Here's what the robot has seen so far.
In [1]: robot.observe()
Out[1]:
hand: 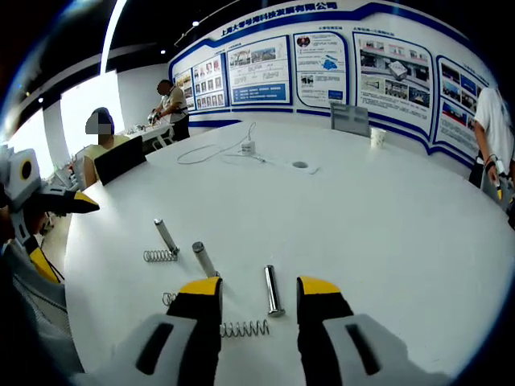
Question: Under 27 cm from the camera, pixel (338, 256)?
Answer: Yes.

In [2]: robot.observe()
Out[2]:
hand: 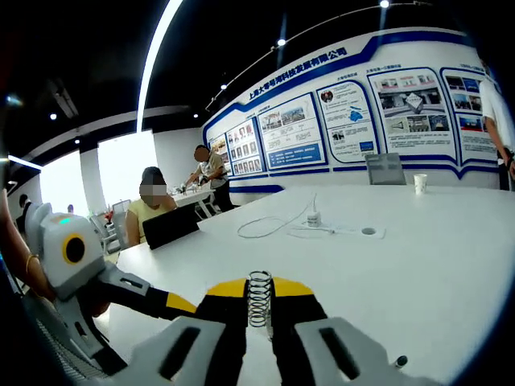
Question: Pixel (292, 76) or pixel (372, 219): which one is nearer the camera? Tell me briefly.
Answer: Pixel (372, 219) is closest.

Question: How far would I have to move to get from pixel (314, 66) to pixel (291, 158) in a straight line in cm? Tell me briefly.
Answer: I'd say 152.5 cm.

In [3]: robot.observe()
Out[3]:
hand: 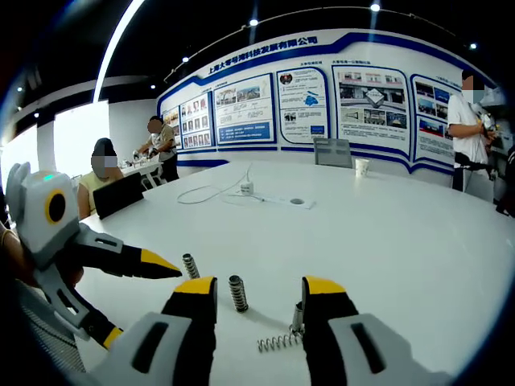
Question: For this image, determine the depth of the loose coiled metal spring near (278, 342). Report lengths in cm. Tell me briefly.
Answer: It's about 12.8 cm away.

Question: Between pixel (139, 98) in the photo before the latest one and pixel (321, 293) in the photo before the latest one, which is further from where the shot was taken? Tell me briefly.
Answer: Pixel (139, 98) in the photo before the latest one sits farther back.

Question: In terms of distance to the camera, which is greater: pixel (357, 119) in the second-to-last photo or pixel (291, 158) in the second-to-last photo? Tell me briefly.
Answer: That would be pixel (291, 158) in the second-to-last photo.

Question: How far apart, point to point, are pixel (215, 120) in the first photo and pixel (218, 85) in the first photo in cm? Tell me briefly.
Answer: Roughly 77.6 cm in a straight line.

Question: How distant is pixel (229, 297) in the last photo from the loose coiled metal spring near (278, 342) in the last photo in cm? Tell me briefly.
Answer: Close to 9.1 cm.

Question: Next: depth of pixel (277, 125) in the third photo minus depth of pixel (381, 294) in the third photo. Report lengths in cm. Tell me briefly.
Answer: Roughly 203.5 cm farther from the camera.

